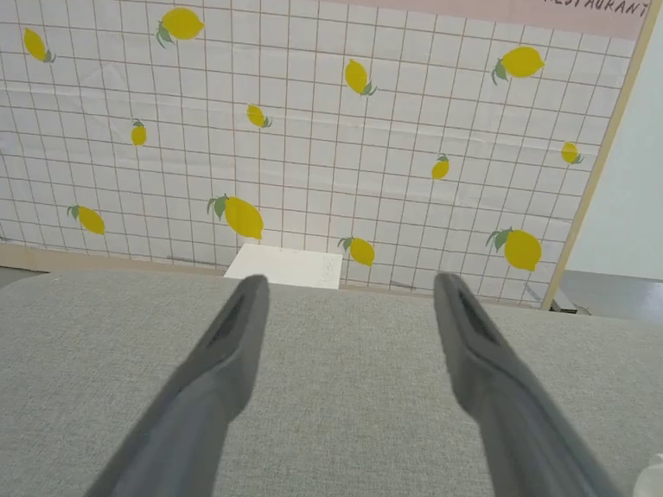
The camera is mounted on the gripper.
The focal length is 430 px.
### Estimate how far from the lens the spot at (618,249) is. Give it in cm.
about 104.0 cm

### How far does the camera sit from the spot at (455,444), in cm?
about 24.6 cm

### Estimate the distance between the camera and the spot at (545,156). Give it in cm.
about 80.0 cm

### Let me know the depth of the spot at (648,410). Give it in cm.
about 28.5 cm

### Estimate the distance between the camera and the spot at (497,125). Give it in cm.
about 78.3 cm

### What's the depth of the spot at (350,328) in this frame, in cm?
about 35.1 cm

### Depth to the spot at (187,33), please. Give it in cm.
about 74.9 cm

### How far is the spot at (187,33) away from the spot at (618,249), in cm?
about 107.4 cm

